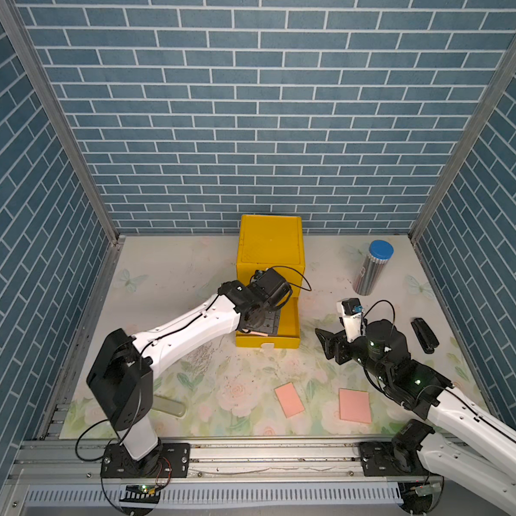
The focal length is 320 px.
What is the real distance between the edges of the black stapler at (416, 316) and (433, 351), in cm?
10.9
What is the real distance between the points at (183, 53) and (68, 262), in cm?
68.2
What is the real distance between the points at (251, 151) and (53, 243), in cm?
64.5
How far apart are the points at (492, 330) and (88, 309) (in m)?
1.24
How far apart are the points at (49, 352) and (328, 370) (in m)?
0.78
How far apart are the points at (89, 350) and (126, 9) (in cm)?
88.8
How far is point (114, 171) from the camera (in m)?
1.05
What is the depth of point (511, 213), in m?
0.81
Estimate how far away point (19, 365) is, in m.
0.77
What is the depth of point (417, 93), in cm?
87.3
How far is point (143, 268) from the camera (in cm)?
113.1
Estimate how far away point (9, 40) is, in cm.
74.0
